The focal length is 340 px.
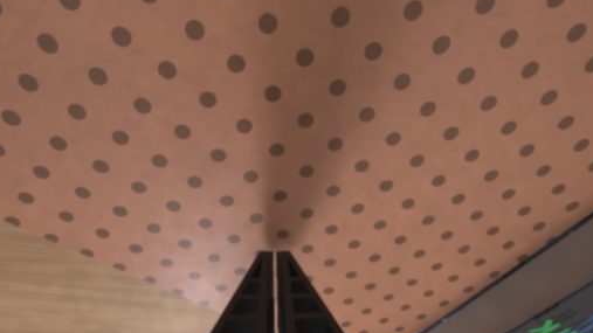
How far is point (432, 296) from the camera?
0.145 metres

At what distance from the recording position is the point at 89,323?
13.0cm

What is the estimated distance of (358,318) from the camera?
0.148m

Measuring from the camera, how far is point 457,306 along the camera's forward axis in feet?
0.494

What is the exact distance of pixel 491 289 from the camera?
14.4cm

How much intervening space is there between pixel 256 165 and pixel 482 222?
0.082 meters

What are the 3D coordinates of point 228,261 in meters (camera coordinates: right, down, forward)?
(-0.024, 0.034, 0.119)

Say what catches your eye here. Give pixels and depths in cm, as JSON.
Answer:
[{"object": "book", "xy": [545, 318], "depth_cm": 12.6}]

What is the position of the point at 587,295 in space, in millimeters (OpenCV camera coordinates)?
(97, 43, 121)

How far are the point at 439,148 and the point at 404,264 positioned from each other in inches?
1.97

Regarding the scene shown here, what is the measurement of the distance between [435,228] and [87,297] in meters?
0.129

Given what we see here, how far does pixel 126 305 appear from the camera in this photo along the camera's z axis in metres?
0.127

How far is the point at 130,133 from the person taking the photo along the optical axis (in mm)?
89

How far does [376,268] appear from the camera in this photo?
0.428 feet
